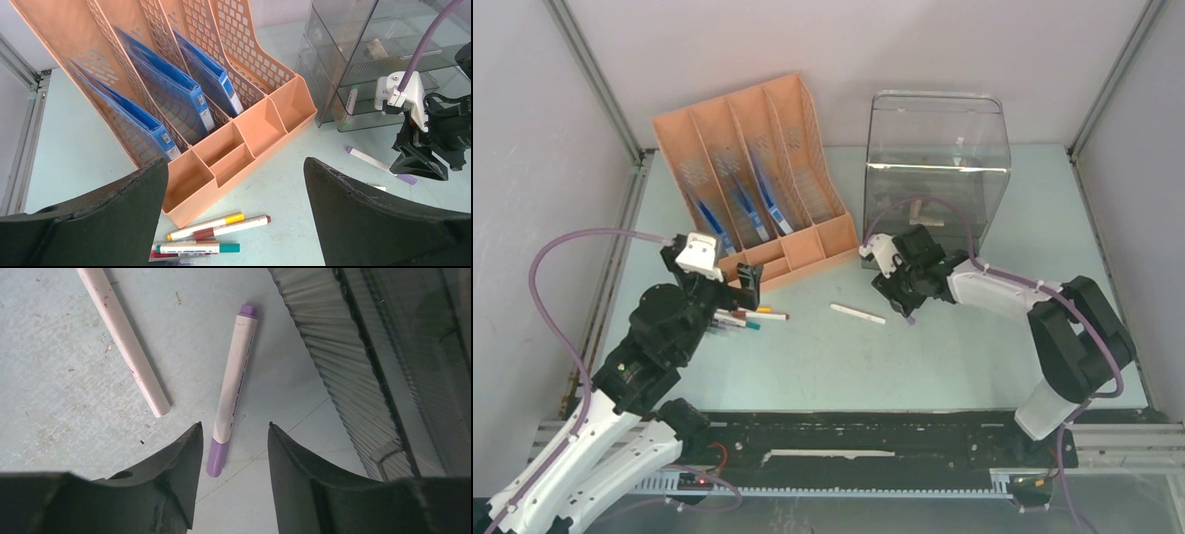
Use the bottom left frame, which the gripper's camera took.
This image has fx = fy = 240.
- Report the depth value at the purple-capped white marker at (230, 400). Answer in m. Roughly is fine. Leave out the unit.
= 0.17
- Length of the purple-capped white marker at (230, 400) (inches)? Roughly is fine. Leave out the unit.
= 5
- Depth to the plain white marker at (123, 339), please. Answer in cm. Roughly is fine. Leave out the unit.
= 14
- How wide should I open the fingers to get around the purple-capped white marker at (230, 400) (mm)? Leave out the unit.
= 13
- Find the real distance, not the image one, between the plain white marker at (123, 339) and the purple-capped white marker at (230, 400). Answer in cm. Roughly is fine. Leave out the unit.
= 8
